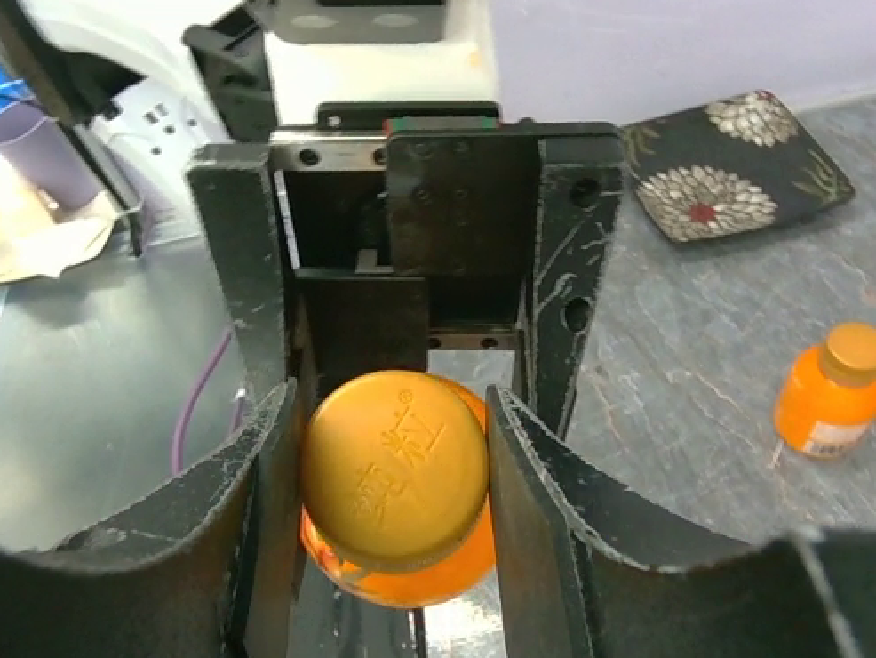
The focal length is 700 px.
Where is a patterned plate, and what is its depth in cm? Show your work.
Location: (732, 166)
Opposite edges: (636, 193), (818, 145)
Size in pixels = √((818 - 636)² + (193 - 145)²) = 188 px
Actual size ≈ 19.5 cm
Depth = focal length × actual size / size in pixels = 700 × 19.5 / 188 = 72.6 cm
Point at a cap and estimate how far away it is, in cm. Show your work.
Location: (393, 457)
Opposite edges: (394, 372), (394, 571)
Size in pixels = 571 - 372 = 199 px
Actual size ≈ 3.9 cm
Depth = focal length × actual size / size in pixels = 700 × 3.9 / 199 = 13.7 cm
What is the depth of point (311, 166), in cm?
18.5
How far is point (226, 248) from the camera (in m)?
0.181
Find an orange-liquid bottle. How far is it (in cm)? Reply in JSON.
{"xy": [834, 395], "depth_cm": 48.5}
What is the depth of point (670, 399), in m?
0.600
